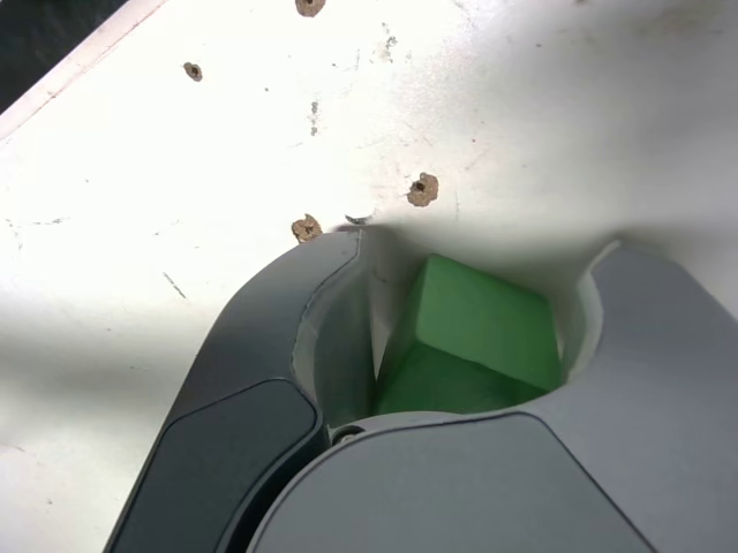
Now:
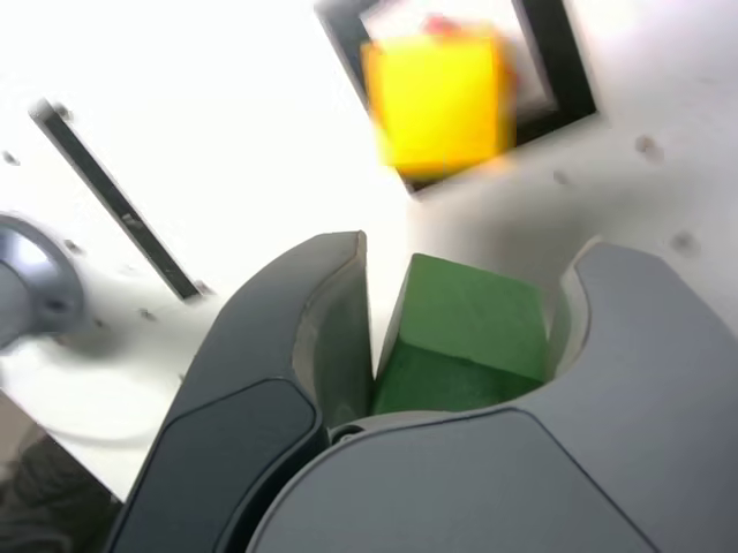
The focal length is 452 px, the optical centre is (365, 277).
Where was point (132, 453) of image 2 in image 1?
out of view
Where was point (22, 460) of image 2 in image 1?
out of view
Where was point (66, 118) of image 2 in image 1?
out of view
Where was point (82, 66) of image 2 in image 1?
out of view
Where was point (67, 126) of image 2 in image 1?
out of view
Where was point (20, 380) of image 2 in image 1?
out of view
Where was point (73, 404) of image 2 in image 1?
out of view
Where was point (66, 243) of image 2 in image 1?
out of view
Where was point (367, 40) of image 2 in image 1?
out of view
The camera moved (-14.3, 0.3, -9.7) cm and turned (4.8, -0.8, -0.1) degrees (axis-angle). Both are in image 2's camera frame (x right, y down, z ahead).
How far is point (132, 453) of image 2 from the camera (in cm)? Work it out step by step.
In image 1: out of view, so can't triangulate
Depth ≈ 45.4 cm
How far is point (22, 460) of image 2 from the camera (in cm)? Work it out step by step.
In image 1: out of view, so can't triangulate
Depth ≈ 87.2 cm
